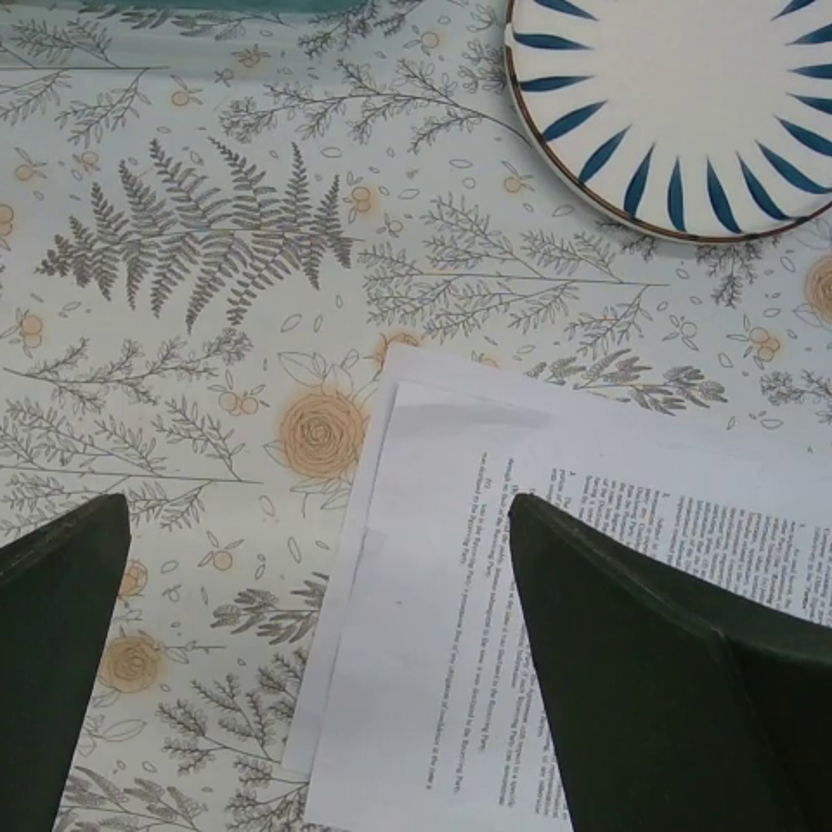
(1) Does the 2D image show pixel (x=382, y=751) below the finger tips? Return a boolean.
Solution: True
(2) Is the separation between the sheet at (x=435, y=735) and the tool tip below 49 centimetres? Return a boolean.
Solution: True
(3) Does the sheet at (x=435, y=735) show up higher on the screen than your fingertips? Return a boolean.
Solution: False
